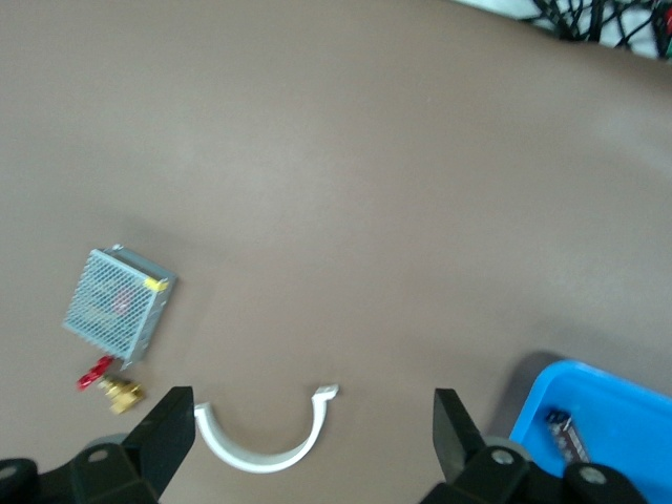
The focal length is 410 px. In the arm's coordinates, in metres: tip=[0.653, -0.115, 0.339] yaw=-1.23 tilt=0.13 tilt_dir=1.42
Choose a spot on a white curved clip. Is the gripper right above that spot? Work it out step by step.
White curved clip: at (263, 462)
Where the gripper would land: (364, 299)
Error right in the picture: about -0.133 m
Error up in the picture: about -0.207 m
Picture right, in the arm's axes = (cos(yaw), sin(yaw)) = (cos(-1.23), sin(-1.23)) = (0.334, -0.942)
Picture up, in the arm's axes = (-sin(yaw), cos(yaw)) = (0.942, 0.334)
Move = error right * picture right + error up * picture up = -0.133 * (0.334, -0.942) + (-0.207) * (0.942, 0.334) = (-0.239, 0.056) m
Goal = tip + move = (0.653, -0.115) + (-0.239, 0.056) = (0.414, -0.059) m
Distance to move = sqrt((-0.239)^2 + 0.056^2) = 0.245 m
Lined up (within 0.02 m)? 0.245 >= 0.02, so no
